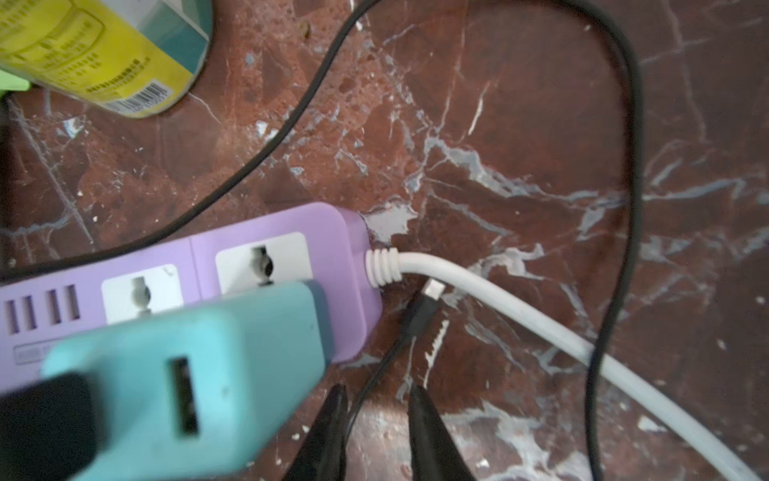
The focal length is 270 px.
> How does the teal cube charger at (233, 354) compare with the matte lavender power strip at (323, 249) in distance from the camera? Answer closer or farther.
Closer
> which direction should the gripper slide sideways so it gets farther from the teal cube charger at (233, 354)?
Right
> in the photo, does the teal cube charger at (233, 354) have to go down or up to get to the matte lavender power strip at (323, 249)?
Up
> Is the gripper situated to the left of the matte lavender power strip at (323, 249)? Answer yes or no.
No
